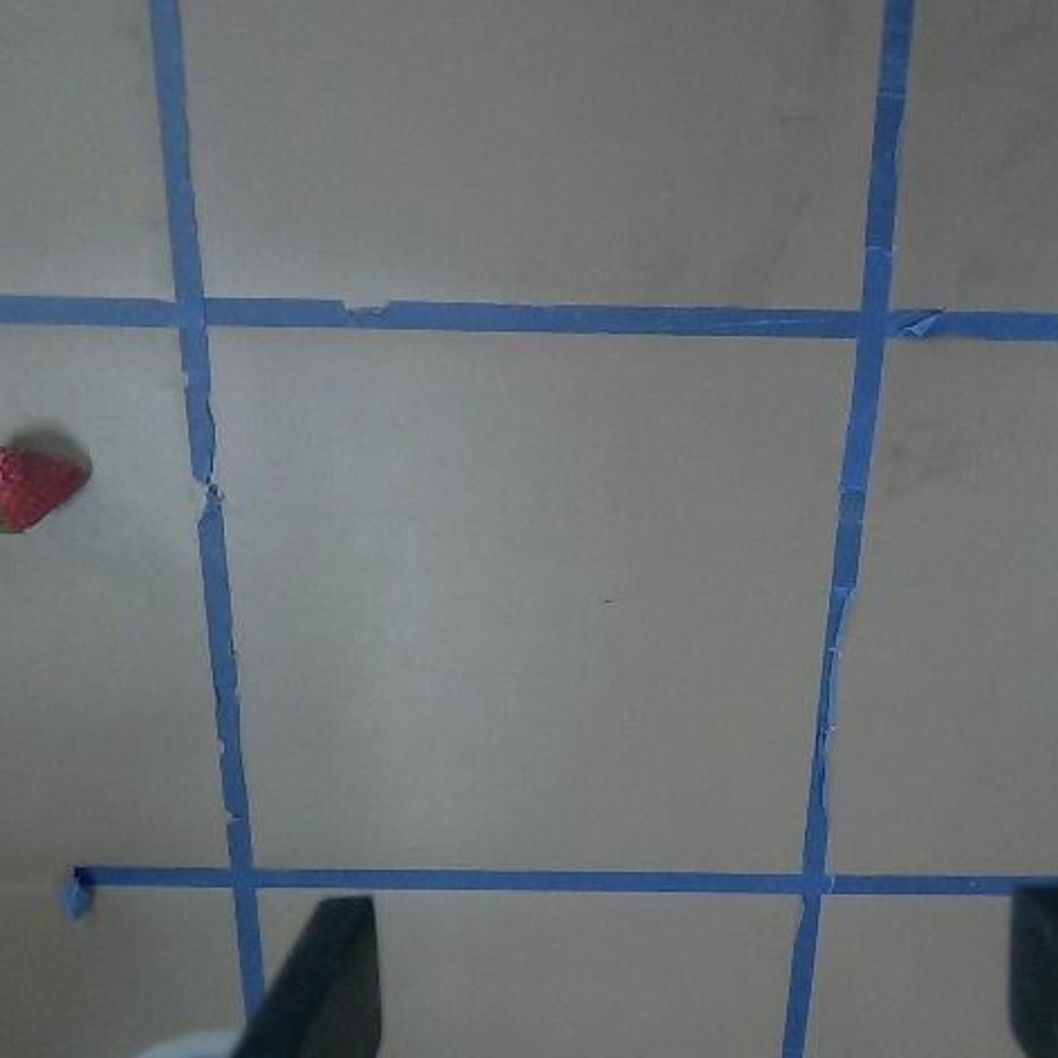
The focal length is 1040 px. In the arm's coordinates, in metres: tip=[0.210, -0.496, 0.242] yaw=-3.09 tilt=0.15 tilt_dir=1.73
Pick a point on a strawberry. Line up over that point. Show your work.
Strawberry: at (14, 487)
Spot straight below the gripper: (634, 535)
Error right in the image ≈ -0.217 m
Error up in the image ≈ 0.031 m
Image right, in the arm's axes = (cos(yaw), sin(yaw)) = (cos(-3.09), sin(-3.09)) = (-0.999, -0.052)
Image up, in the arm's axes = (-sin(yaw), cos(yaw)) = (0.052, -0.999)
Move = error right × image right + error up × image up = -0.217 × (-0.999, -0.052) + 0.031 × (0.052, -0.999) = (0.218, -0.020) m
New position = tip + move = (0.210, -0.496) + (0.218, -0.020) = (0.428, -0.516) m
Distance to move = √(0.218² + (-0.020)²) = 0.219 m
Lined up before the move (within 0.02 m)? 0.219 ≥ 0.02, so no
